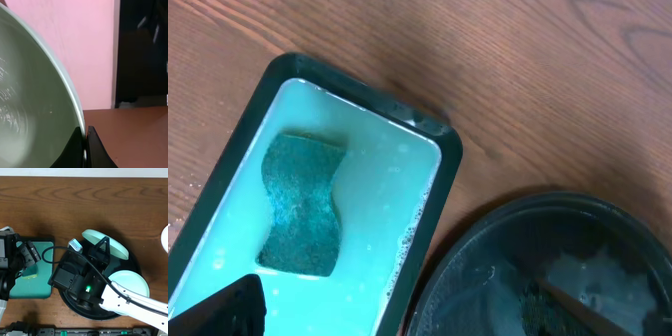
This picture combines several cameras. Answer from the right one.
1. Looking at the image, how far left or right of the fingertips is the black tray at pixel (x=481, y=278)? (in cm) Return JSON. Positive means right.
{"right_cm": 9.0}
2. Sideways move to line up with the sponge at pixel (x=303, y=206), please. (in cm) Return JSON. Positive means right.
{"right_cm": -7.6}
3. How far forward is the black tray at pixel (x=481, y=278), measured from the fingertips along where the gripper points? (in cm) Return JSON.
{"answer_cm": 18.1}
